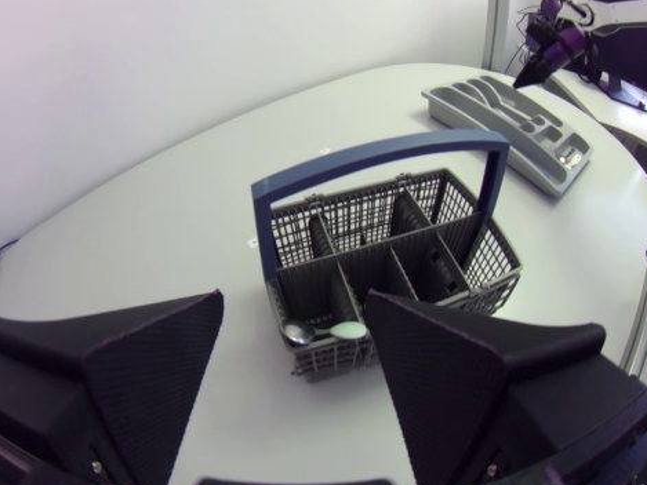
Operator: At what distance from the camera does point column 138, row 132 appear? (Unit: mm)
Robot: Point column 138, row 132 sits about 562 mm away.
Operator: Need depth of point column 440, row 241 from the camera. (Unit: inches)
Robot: Maybe 11.1 in.
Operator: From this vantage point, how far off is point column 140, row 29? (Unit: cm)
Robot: About 42.2 cm.
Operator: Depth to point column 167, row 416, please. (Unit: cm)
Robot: About 6.9 cm.
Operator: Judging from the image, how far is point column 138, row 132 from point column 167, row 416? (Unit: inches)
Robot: 26.5 in
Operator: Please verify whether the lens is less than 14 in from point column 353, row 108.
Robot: No
